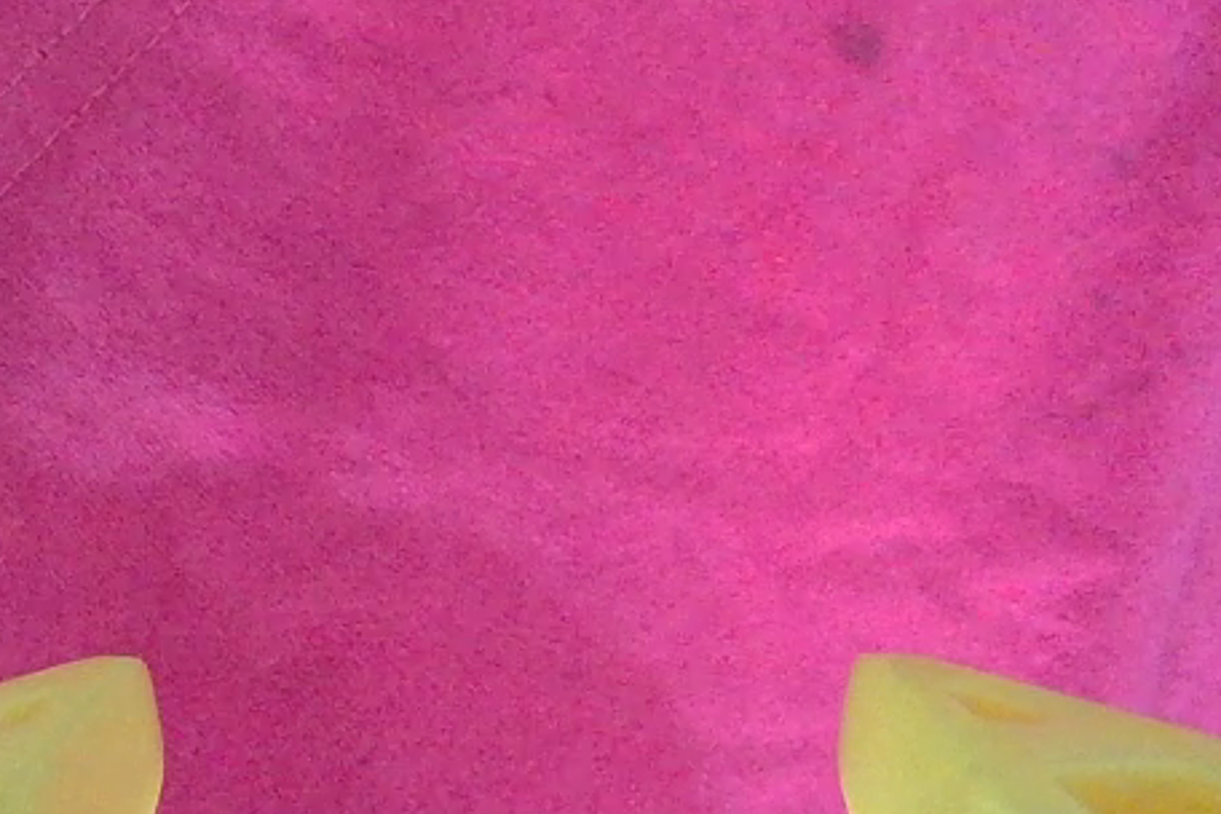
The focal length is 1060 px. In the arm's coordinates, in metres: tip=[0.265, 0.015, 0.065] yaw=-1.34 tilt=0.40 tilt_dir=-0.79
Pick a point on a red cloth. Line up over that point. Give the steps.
Red cloth: at (587, 285)
Where the gripper would land: (370, 497)
Gap right in the image ≈ 0.030 m
Gap up in the image ≈ 0.026 m
Image right, in the arm's axes = (cos(yaw), sin(yaw)) = (cos(-1.34), sin(-1.34)) = (0.229, -0.973)
Image up, in the arm's axes = (-sin(yaw), cos(yaw)) = (0.973, 0.229)
Move = gap right × image right + gap up × image up = 0.030 × (0.229, -0.973) + 0.026 × (0.973, 0.229) = (0.032, -0.023) m
Goal = tip + move = (0.265, 0.015) + (0.032, -0.023) = (0.297, -0.008) m
Length of the move = √(0.032² + (-0.023)²) = 0.039 m
Lined up before moving (within 0.02 m)? 0.039 ≥ 0.02, so no
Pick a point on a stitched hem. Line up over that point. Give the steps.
Stitched hem: at (54, 124)
Where the gripper would land: (370, 497)
Gap right in the image ≈ -0.034 m
Gap up in the image ≈ 0.049 m
Image right, in the arm's axes = (cos(yaw), sin(yaw)) = (cos(-1.34), sin(-1.34)) = (0.229, -0.973)
Image up, in the arm's axes = (-sin(yaw), cos(yaw)) = (0.973, 0.229)
Move = gap right × image right + gap up × image up = -0.034 × (0.229, -0.973) + 0.049 × (0.973, 0.229) = (0.040, 0.044) m
Goal = tip + move = (0.265, 0.015) + (0.040, 0.044) = (0.305, 0.059) m
Length of the move = √(0.040² + 0.044²) = 0.059 m
Lined up before moving (within 0.02 m)? 0.059 ≥ 0.02, so no
